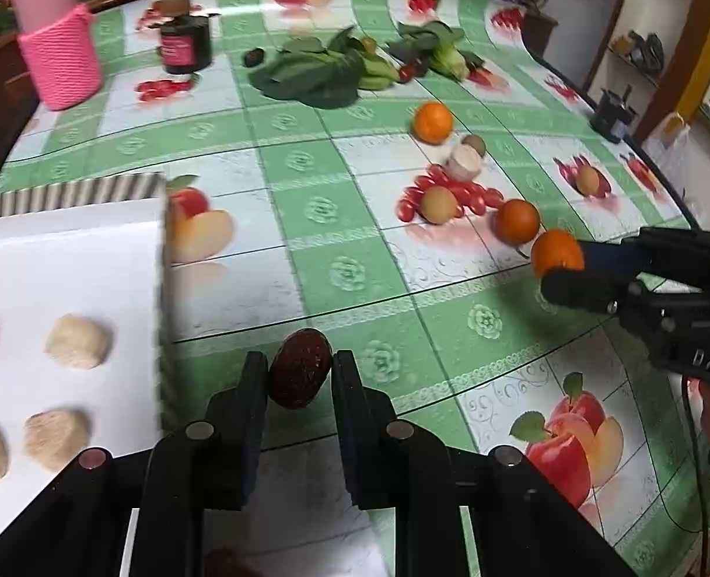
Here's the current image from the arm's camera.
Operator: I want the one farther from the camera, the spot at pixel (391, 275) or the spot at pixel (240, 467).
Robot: Farther: the spot at pixel (391, 275)
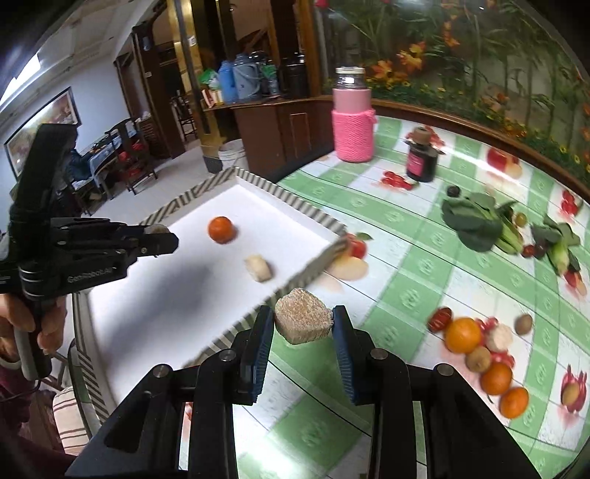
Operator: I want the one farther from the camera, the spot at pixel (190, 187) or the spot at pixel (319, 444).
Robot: Farther: the spot at pixel (190, 187)
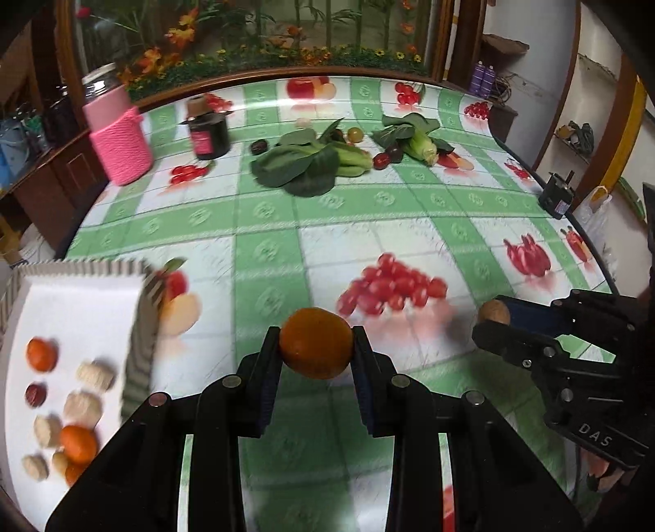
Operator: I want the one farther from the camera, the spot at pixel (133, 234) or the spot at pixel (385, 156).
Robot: Farther: the spot at pixel (385, 156)
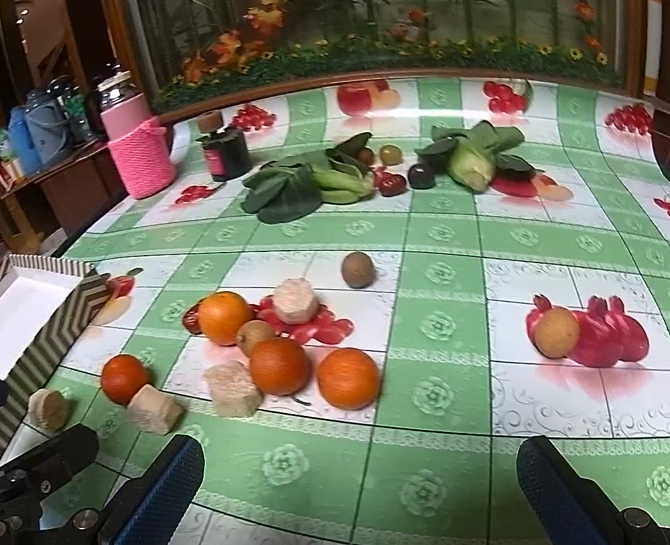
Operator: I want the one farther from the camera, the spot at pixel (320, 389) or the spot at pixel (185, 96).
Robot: Farther: the spot at pixel (185, 96)
